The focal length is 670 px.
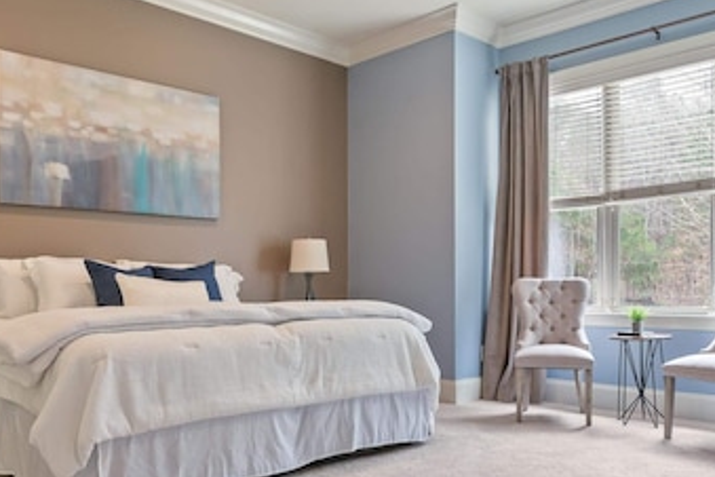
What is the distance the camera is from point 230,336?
286 centimetres

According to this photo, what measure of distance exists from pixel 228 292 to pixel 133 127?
125 centimetres

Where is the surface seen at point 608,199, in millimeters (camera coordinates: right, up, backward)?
(1824, 272, -4886)

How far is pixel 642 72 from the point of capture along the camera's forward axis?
4766mm

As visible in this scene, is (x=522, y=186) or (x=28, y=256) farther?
(x=522, y=186)

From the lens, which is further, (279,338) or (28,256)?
(28,256)

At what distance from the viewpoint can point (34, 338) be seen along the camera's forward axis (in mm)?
2569

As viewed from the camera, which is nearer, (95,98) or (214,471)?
(214,471)

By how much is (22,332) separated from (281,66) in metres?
3.48

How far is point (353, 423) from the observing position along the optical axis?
3305mm

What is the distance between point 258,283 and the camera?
5283 millimetres

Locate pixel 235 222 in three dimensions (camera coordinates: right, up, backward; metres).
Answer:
(-0.92, 0.10, -5.16)

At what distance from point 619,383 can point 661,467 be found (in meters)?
1.57

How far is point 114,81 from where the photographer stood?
455 centimetres

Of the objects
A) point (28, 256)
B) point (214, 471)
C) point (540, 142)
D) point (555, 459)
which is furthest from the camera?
point (540, 142)

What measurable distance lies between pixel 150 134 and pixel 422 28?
7.40 feet

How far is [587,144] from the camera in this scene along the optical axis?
5.06 m

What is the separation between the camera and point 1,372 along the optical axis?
9.40ft

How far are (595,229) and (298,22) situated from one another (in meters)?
2.80

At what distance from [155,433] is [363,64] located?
4.15 m

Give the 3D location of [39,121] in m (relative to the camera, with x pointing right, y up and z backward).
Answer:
(-1.91, 0.69, -4.20)

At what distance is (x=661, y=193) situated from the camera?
15.1ft

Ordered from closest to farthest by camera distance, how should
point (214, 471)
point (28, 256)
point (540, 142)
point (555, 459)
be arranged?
1. point (214, 471)
2. point (555, 459)
3. point (28, 256)
4. point (540, 142)
